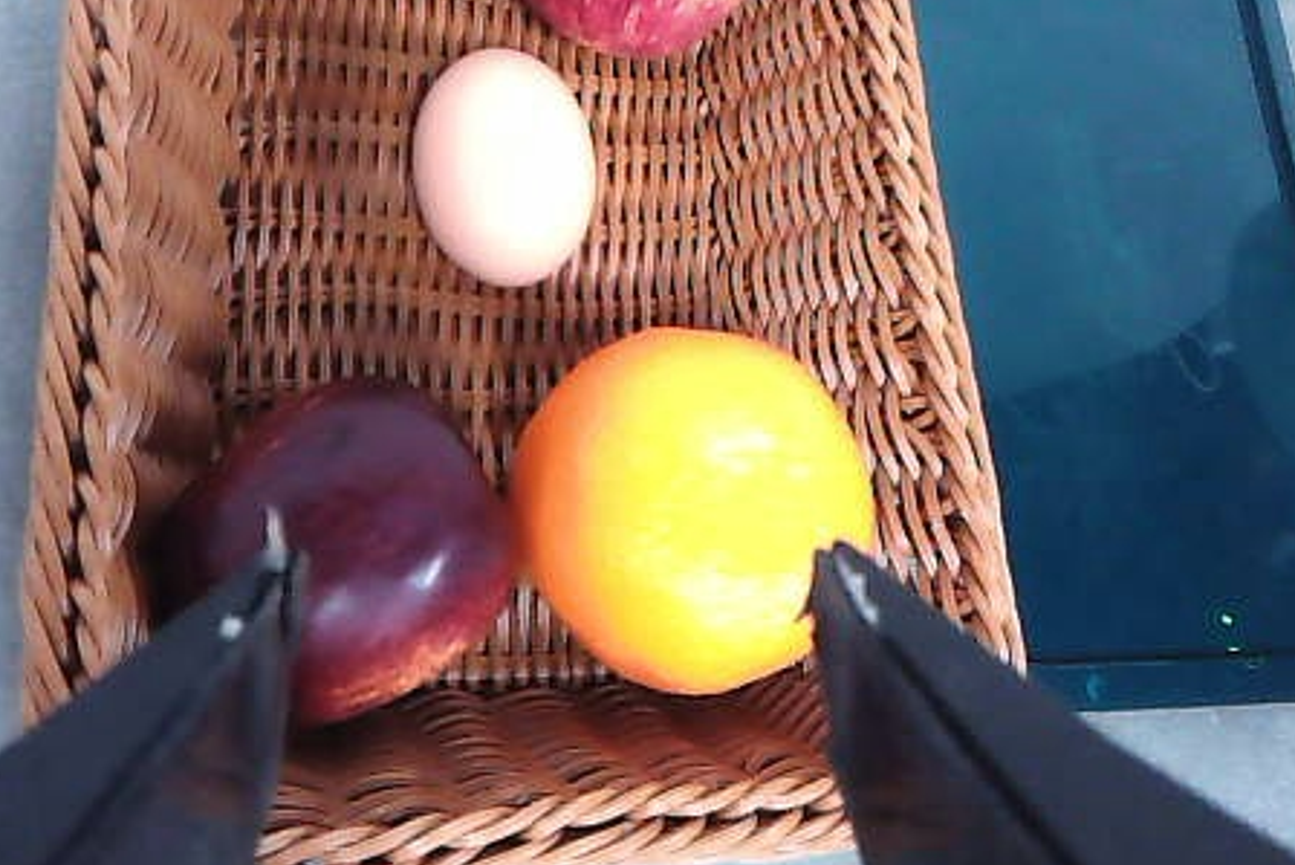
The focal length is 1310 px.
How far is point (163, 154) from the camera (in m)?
0.275
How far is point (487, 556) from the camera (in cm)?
25.0
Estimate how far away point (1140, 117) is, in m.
0.429
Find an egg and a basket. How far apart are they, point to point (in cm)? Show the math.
Egg: pixel (504, 154), depth ≈ 29.8 cm
Basket: pixel (247, 258), depth ≈ 31.0 cm
Offset in the image plane ≈ 6.6 cm
Depth offset = 31.0 − 29.8 = 1.2 cm
Total distance = √(offset in the image plane² + depth offset²) = √(6.6² + 1.2²) = 6.7 cm
